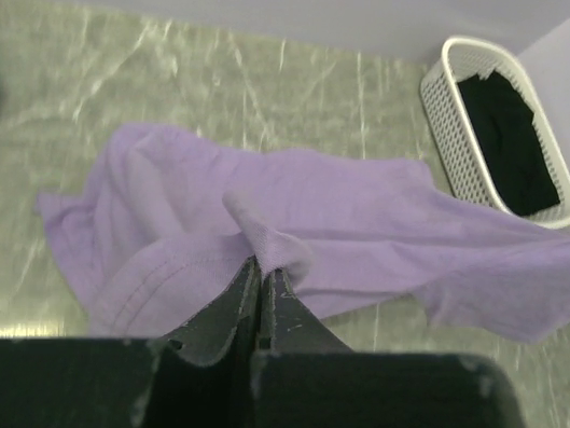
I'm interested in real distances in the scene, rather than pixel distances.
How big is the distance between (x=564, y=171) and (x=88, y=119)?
2.543ft

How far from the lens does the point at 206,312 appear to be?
3.74 inches

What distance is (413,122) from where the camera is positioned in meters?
0.737

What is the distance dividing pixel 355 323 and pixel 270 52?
0.414 meters

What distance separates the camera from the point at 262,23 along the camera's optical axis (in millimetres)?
623

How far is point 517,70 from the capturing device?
80.5cm

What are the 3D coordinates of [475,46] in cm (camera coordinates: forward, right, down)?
(76.5, 34.7, -30.4)

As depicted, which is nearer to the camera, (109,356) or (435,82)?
(109,356)

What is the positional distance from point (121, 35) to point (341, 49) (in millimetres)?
358

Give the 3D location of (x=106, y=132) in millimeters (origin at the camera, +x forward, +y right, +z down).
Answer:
(480, -204, -94)

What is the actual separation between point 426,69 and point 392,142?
0.218m

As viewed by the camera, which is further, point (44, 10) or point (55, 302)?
point (44, 10)

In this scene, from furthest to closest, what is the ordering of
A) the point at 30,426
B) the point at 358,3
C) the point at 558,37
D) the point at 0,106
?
1. the point at 558,37
2. the point at 358,3
3. the point at 0,106
4. the point at 30,426

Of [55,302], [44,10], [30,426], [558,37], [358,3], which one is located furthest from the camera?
[558,37]

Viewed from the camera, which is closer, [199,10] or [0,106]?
[0,106]

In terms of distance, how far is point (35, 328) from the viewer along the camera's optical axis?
0.385 meters

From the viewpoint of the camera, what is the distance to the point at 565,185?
0.749 m

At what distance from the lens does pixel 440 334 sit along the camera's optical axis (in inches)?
23.72

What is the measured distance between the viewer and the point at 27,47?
1.546 feet

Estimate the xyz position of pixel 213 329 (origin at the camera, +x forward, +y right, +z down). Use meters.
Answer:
(0.084, -0.014, 0.023)

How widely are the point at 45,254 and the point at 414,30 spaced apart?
64.9 cm

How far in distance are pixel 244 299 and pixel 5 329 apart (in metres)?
0.373

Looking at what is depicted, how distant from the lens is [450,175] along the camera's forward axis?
28.19 inches
